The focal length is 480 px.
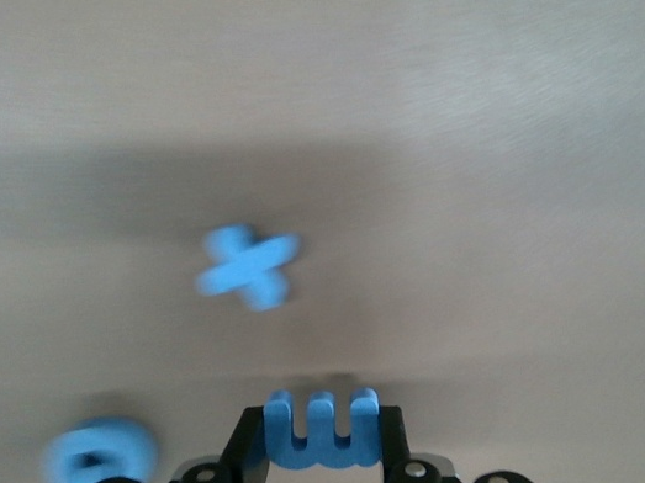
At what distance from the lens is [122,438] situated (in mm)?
170

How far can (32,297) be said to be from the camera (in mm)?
168

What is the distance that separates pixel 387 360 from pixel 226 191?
0.260 feet

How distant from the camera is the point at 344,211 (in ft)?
0.51

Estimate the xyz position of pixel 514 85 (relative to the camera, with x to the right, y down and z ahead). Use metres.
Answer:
(0.060, -0.048, 0.145)

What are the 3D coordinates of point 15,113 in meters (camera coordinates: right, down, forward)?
(-0.096, -0.040, 0.156)

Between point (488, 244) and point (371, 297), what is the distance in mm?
43

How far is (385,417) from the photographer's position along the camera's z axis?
0.470 feet

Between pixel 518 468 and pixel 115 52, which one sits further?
pixel 518 468

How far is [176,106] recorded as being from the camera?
0.15 metres

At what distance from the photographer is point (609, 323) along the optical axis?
15.8cm

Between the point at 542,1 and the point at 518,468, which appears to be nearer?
the point at 542,1

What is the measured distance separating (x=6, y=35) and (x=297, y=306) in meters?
0.12

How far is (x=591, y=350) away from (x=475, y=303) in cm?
4.6

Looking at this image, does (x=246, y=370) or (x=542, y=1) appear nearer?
(x=542, y=1)

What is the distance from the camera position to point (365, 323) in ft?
0.54

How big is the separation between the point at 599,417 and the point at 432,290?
0.08m

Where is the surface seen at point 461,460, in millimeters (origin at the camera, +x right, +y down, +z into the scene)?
(52, 82, 171)

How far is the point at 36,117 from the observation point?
6.13 inches

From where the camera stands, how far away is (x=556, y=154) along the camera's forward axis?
0.488ft

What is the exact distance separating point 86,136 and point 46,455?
0.12m
